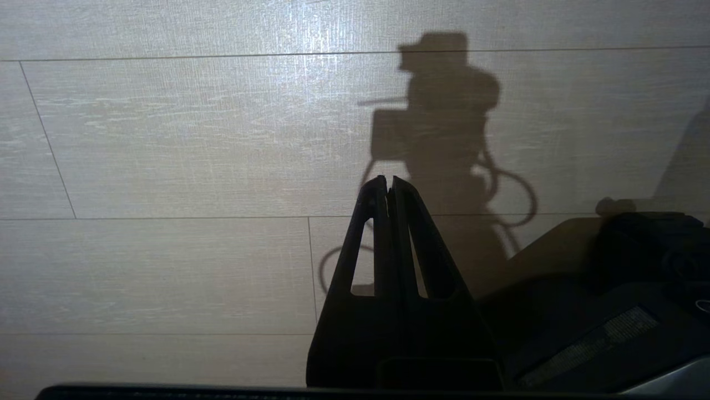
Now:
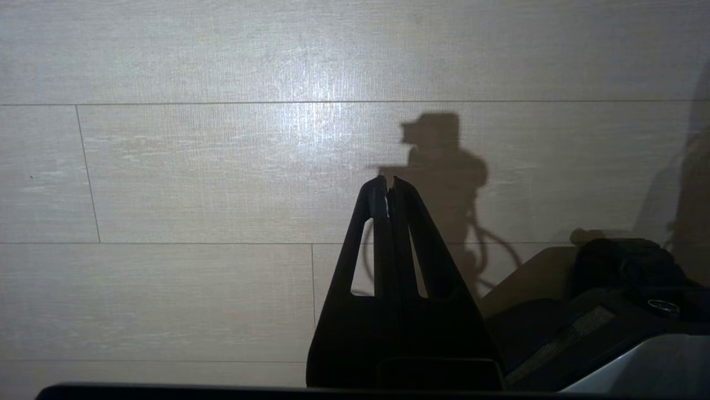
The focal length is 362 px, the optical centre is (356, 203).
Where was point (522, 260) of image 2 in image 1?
[540, 232]
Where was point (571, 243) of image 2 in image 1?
[596, 214]
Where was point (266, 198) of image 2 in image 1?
[254, 168]
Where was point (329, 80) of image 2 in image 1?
[321, 26]
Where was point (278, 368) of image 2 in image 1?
[278, 340]
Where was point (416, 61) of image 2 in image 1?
[429, 0]
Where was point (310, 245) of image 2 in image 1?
[307, 219]
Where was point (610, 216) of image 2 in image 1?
[644, 185]
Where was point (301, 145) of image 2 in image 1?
[291, 106]
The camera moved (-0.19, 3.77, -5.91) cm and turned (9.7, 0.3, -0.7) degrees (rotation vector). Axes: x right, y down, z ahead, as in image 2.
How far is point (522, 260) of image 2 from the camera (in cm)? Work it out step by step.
In image 1: (540, 232)
Lens distortion: small
With the camera's turn undone = (540, 232) rotated by (-9.7, -0.3, 0.7) degrees = (542, 297)
Parallax in y = 297 - 260 = 37 px
Pixels from centre = 297 - 203 = 94 px
Depth = (focal length * move down - pixels from centre * move ahead) / parallax = (362 * 3.77 - 94 * (-5.91)) / 37 = (1364.74 - (-555.54)) / 37 = 1920.28 / 37 = 51.9 cm
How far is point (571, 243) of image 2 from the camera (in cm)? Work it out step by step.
In image 1: (596, 214)
Lens distortion: small
With the camera's turn undone = (596, 214) rotated by (-9.7, -0.3, 0.7) degrees = (598, 279)
Parallax in y = 279 - 243 = 36 px
Pixels from centre = 279 - 203 = 76 px
Depth = (focal length * move down - pixels from centre * move ahead) / parallax = (362 * 3.77 - 76 * (-5.91)) / 36 = (1364.74 - (-449.16)) / 36 = 1813.9 / 36 = 50.4 cm
